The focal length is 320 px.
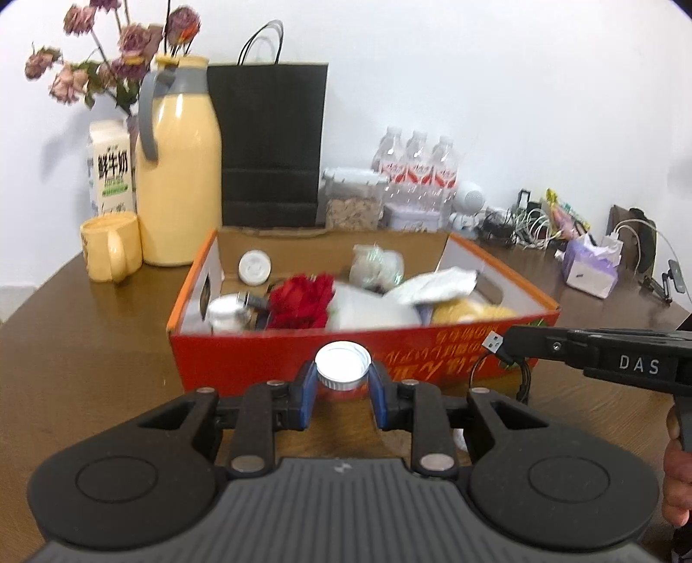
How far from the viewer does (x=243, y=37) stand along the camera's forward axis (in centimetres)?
48.9

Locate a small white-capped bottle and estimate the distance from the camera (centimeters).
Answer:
(343, 368), 15.5 centimeters

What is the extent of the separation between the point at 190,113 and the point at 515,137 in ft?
2.479

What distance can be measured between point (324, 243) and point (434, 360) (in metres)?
0.227

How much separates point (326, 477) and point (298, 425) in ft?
0.152

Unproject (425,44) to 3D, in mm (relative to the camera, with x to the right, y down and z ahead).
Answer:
(184, -550, 556)

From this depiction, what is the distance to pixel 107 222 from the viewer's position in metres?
0.390

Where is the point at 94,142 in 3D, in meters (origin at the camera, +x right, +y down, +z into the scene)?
(-0.407, -0.240, 0.368)

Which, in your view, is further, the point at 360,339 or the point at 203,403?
the point at 360,339

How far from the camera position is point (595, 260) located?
18.41 inches

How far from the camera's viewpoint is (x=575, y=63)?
1.952 feet

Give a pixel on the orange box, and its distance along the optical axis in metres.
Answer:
[260,360], 0.195 metres

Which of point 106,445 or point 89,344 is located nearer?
point 106,445

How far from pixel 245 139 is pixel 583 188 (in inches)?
39.02

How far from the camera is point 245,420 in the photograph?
7.8cm

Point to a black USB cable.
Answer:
(498,347)

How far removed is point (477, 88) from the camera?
24.44 inches

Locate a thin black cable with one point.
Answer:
(525, 378)

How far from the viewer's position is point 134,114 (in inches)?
16.89

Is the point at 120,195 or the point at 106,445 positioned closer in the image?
the point at 106,445

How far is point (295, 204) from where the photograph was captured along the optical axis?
0.565 metres
